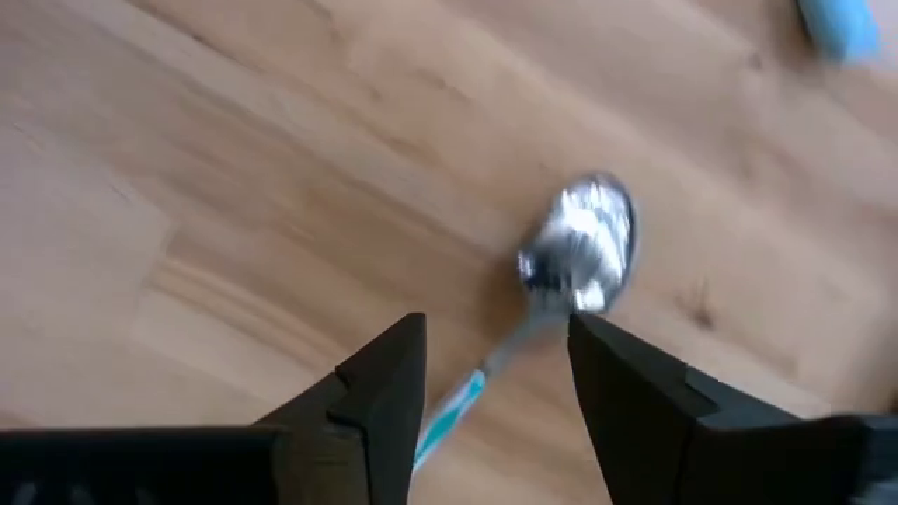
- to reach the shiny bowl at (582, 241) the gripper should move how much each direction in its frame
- Right by 31 millimetres, then up by 6 millimetres, then forward by 47 millimetres.
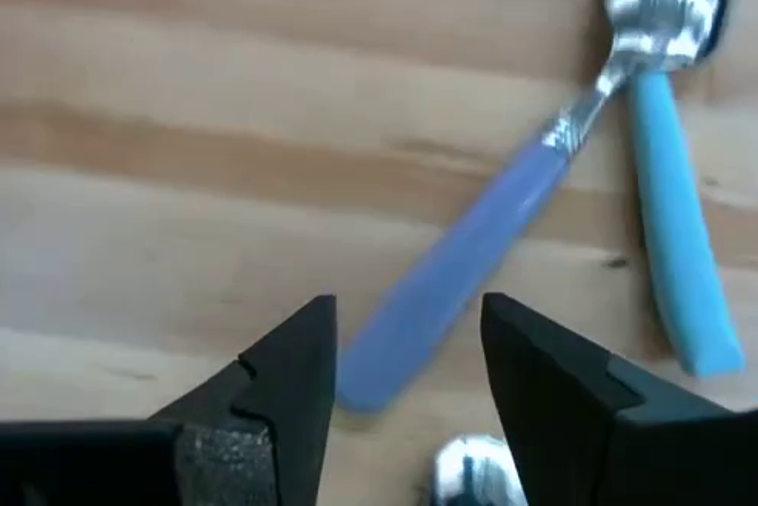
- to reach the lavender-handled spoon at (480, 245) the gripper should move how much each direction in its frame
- Right by 21 millimetres, then up by 4 millimetres, then forward by 31 millimetres.
